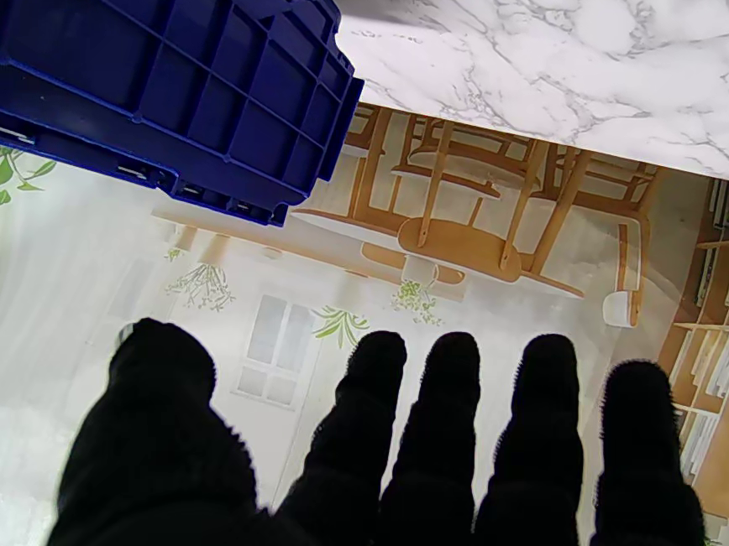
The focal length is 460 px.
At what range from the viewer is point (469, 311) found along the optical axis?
0.62m

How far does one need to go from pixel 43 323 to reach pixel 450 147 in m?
0.66

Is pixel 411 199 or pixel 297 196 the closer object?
pixel 297 196

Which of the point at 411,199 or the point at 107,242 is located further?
the point at 107,242

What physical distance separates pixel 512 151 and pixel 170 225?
52.0 centimetres

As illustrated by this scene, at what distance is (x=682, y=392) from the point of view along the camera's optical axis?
1.913 feet

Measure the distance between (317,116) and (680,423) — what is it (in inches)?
24.86

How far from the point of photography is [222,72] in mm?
204

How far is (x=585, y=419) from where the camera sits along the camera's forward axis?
59.9 centimetres

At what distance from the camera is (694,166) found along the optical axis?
350 mm

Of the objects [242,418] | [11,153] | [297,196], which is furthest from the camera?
[11,153]

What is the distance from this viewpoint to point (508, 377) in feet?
2.01

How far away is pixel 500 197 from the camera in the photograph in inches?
24.97

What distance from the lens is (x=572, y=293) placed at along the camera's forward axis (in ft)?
2.00

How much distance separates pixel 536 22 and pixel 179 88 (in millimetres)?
187

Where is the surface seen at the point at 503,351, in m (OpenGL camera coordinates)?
(0.193, -0.109, -0.615)

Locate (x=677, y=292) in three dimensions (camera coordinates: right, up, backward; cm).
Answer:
(42.8, -2.6, -58.9)

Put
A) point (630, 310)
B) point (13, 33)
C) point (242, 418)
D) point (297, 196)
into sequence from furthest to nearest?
point (242, 418)
point (630, 310)
point (297, 196)
point (13, 33)

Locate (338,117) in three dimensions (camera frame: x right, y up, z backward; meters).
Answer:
(-0.015, 0.094, -0.289)

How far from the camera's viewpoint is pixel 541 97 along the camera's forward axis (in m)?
0.33

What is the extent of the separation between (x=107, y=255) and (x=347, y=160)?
0.39m

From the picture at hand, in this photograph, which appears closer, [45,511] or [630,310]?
[630,310]

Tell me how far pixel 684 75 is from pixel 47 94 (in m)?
0.29
